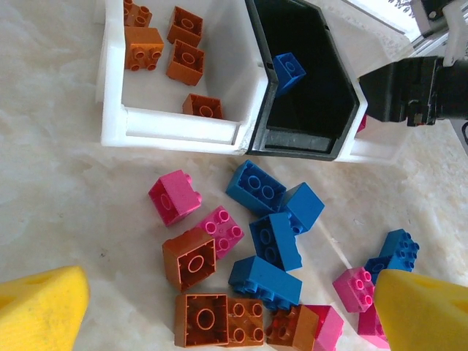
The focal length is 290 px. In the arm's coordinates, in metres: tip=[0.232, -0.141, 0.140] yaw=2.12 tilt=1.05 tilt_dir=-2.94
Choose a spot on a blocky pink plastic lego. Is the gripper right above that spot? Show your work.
Blocky pink plastic lego: pixel (172, 195)
Where the gripper would land: (132, 308)
Gap right in the picture ≈ 0.008 m
Gap up in the picture ≈ 0.071 m
Picture right, in the arm's axes = (cos(yaw), sin(yaw)) = (cos(2.12), sin(2.12)) = (-0.522, 0.853)
Picture up, in the arm's axes = (-sin(yaw), cos(yaw)) = (-0.853, -0.522)
Move = gap right × picture right + gap up × picture up = 0.008 × (-0.522, 0.853) + 0.071 × (-0.853, -0.522) = (-0.065, -0.030) m
New position = tip + move = (0.232, -0.141) + (-0.065, -0.030) = (0.167, -0.171) m
Length of the move = √((-0.065)² + (-0.030)²) = 0.072 m
Lined up (within 0.02 m)? 0.072 ≥ 0.02, so no
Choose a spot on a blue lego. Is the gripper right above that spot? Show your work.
Blue lego: pixel (256, 278)
Where the gripper would land: (132, 308)
Gap right in the picture ≈ 0.078 m
Gap up in the picture ≈ 0.022 m
Picture right, in the arm's axes = (cos(yaw), sin(yaw)) = (cos(2.12), sin(2.12)) = (-0.522, 0.853)
Picture up, in the arm's axes = (-sin(yaw), cos(yaw)) = (-0.853, -0.522)
Move = gap right × picture right + gap up × picture up = 0.078 × (-0.522, 0.853) + 0.022 × (-0.853, -0.522) = (-0.059, 0.055) m
New position = tip + move = (0.232, -0.141) + (-0.059, 0.055) = (0.173, -0.086) m
Length of the move = √((-0.059)² + 0.055²) = 0.081 m
Lined up (within 0.02 m)? 0.081 ≥ 0.02, so no
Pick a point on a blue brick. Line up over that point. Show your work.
Blue brick: pixel (252, 188)
Where the gripper would land: (132, 308)
Gap right in the picture ≈ 0.082 m
Gap up in the picture ≈ 0.099 m
Picture right, in the arm's axes = (cos(yaw), sin(yaw)) = (cos(2.12), sin(2.12)) = (-0.522, 0.853)
Picture up, in the arm's axes = (-sin(yaw), cos(yaw)) = (-0.853, -0.522)
Move = gap right × picture right + gap up × picture up = 0.082 × (-0.522, 0.853) + 0.099 × (-0.853, -0.522) = (-0.127, 0.018) m
New position = tip + move = (0.232, -0.141) + (-0.127, 0.018) = (0.105, -0.123) m
Length of the move = √((-0.127)² + 0.018²) = 0.128 m
Already lined up (within 0.02 m)? 0.128 ≥ 0.02, so no
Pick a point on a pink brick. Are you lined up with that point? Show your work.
Pink brick: pixel (218, 223)
Where the gripper would land: (132, 308)
Gap right in the picture ≈ 0.051 m
Gap up in the picture ≈ 0.062 m
Picture right, in the arm's axes = (cos(yaw), sin(yaw)) = (cos(2.12), sin(2.12)) = (-0.522, 0.853)
Picture up, in the arm's axes = (-sin(yaw), cos(yaw)) = (-0.853, -0.522)
Move = gap right × picture right + gap up × picture up = 0.051 × (-0.522, 0.853) + 0.062 × (-0.853, -0.522) = (-0.080, 0.011) m
New position = tip + move = (0.232, -0.141) + (-0.080, 0.011) = (0.152, -0.130) m
Length of the move = √((-0.080)² + 0.011²) = 0.081 m
Lined up (within 0.02 m)? 0.081 ≥ 0.02, so no
